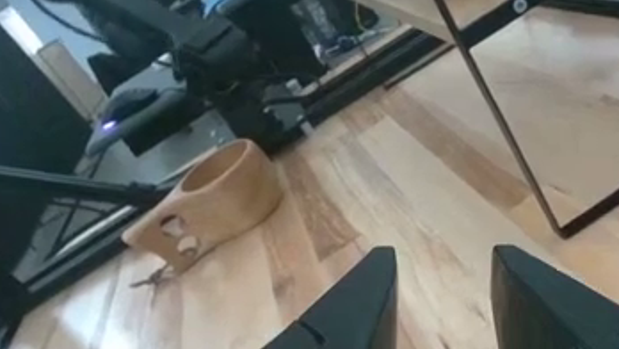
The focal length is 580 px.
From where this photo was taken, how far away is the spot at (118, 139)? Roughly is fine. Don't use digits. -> one hundred eight centimetres
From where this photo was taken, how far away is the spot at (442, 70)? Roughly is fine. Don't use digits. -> sixty-five centimetres
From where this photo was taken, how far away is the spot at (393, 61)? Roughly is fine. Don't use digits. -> seventy-two centimetres
